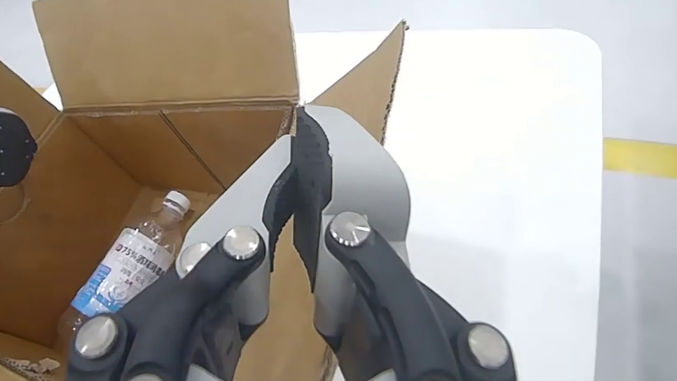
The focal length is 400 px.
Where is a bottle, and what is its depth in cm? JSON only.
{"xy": [141, 254], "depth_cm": 40.9}
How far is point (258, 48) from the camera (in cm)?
31.4
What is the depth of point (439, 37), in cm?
53.6
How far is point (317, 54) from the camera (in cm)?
60.6
